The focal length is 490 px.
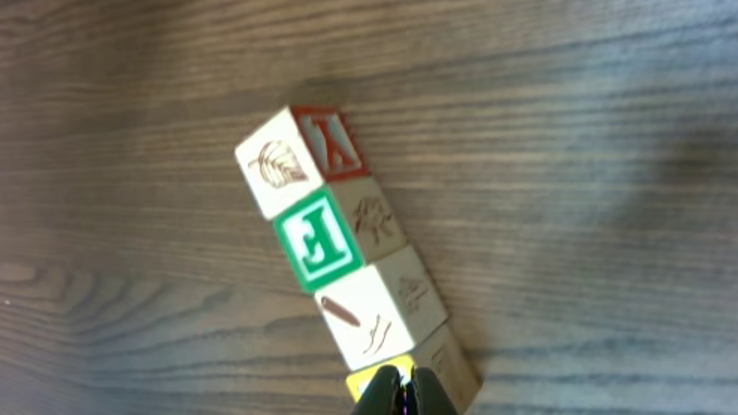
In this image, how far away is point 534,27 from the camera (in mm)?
146

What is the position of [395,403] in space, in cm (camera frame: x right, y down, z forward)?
(0.4, 3.2, 7.8)

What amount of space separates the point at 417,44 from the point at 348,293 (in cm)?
8.8

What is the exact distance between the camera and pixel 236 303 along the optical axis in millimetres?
238

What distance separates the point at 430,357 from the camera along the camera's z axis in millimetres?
159

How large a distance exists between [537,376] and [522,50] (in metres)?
0.109

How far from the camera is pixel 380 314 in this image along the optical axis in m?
0.156

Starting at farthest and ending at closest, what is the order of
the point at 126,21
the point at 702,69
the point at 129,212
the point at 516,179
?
the point at 129,212 → the point at 126,21 → the point at 516,179 → the point at 702,69

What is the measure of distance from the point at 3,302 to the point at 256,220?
27.4cm

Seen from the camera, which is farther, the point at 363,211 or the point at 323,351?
the point at 323,351

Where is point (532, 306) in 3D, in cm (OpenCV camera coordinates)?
(5.5, 3.4, 15.9)

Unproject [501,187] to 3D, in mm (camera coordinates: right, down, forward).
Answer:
(44, -7, 159)

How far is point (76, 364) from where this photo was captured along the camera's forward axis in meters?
0.331

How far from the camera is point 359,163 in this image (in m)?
0.180

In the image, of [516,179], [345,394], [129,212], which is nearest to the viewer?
[516,179]

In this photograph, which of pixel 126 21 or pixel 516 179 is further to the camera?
pixel 126 21

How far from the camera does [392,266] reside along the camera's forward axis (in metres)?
0.162

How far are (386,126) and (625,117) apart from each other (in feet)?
0.263

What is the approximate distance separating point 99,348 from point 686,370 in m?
0.318

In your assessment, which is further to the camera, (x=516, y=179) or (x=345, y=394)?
(x=345, y=394)

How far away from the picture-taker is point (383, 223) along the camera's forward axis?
0.174 meters

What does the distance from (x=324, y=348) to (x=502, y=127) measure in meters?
0.122

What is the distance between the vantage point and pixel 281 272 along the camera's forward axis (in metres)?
0.219
